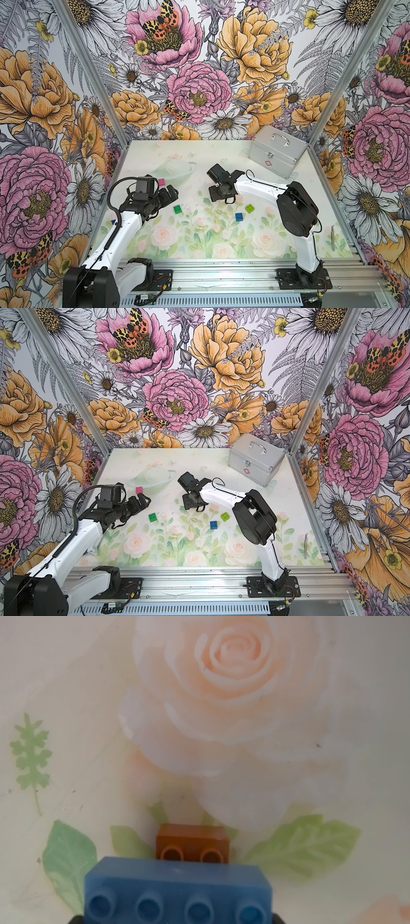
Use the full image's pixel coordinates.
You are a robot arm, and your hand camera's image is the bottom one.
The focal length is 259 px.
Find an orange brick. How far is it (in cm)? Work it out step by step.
Location: (193, 843)
Edge pixels: (155, 841), (229, 845)
Apparent size = sqrt((229 - 155)**2 + (845 - 841)**2) = 74 px
True size ~ 3.3 cm
Depth = focal length * true size / apparent size = 259 * 3.3 / 74 = 11.5 cm
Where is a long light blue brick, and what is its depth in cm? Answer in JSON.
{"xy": [177, 919], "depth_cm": 8.4}
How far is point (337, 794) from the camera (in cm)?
12.5
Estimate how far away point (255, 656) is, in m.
0.123
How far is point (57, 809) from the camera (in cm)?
13.6
